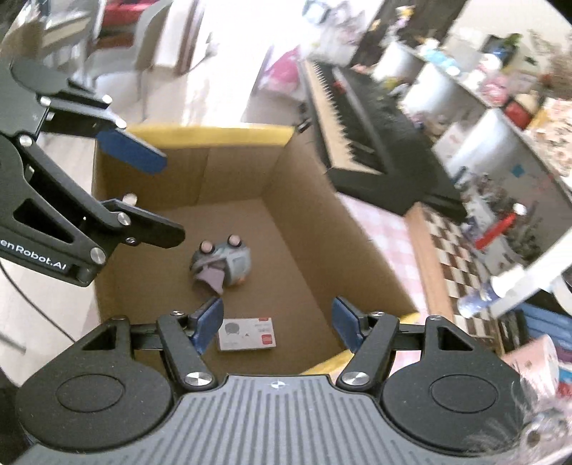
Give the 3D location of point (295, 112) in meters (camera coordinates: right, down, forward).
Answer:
(0.187, -1.173, 2.324)

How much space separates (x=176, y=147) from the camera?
9.31 inches

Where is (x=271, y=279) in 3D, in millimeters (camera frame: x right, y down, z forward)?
(-5, 48, 302)

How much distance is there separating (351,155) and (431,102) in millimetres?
636

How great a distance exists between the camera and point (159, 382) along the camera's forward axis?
0.167 ft

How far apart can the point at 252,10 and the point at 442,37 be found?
6.628ft

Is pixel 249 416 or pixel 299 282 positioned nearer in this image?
pixel 249 416

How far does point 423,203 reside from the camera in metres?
0.480

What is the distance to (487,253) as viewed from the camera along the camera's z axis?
0.486 meters

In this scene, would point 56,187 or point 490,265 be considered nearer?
point 56,187

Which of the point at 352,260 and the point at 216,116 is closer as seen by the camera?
the point at 352,260

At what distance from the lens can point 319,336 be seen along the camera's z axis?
27.7 cm

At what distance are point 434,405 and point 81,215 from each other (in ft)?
0.432

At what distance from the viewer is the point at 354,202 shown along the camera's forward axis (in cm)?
45.7

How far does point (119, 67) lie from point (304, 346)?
1744 mm

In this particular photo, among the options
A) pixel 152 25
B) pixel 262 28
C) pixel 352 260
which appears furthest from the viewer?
pixel 262 28

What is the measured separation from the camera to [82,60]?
3.945 ft

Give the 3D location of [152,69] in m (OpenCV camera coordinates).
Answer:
(-1.206, -1.648, 2.032)

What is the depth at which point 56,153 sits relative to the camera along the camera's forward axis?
114.1cm

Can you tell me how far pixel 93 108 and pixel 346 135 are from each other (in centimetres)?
56.0

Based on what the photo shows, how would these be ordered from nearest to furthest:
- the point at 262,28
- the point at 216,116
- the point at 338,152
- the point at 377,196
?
the point at 377,196
the point at 338,152
the point at 216,116
the point at 262,28

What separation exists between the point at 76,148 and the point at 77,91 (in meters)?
1.605

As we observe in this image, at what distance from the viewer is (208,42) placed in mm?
2520
